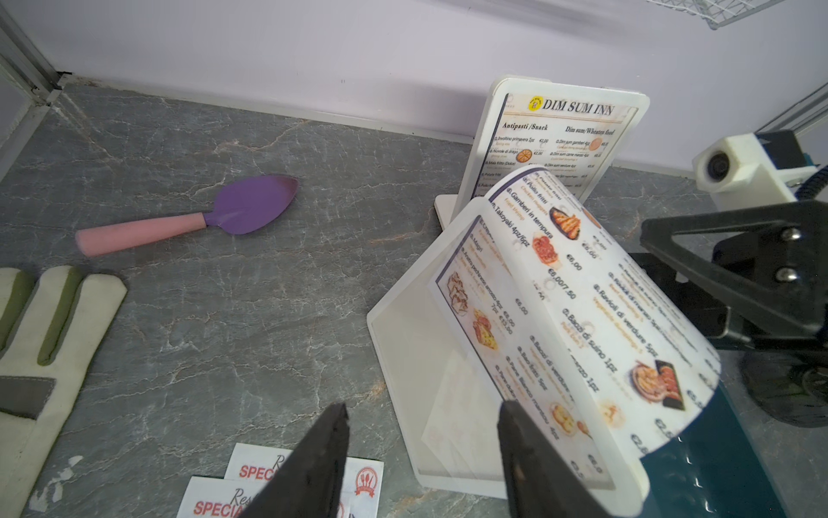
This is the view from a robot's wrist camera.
### Reading the picture upward from its lower edge, which comes last, the Dim Sum menu at (648, 365) or the purple trowel at (251, 202)?
The purple trowel.

### If you stood in front of the camera, facing it, which way, left or right, would you turn your head to look straight at the Dim Sum menu at (648, 365)?
Left.

### Suppose the wrist-camera picture is spun 180 degrees. Of the Dim Sum menu at (648, 365) or the purple trowel at (251, 202), which ends up closer to the image's top?
The Dim Sum menu.

### If I draw an arrow from the gripper to the purple trowel at (251, 202), does it point right or left?
Left.

### Does reaching the Dim Sum menu at (648, 365) with the camera take a longer move than reaching the purple trowel at (251, 202)?
No.

### Would the purple trowel at (251, 202) need a longer hook than the Dim Sum menu at (648, 365) to pull it in to the camera?
Yes.

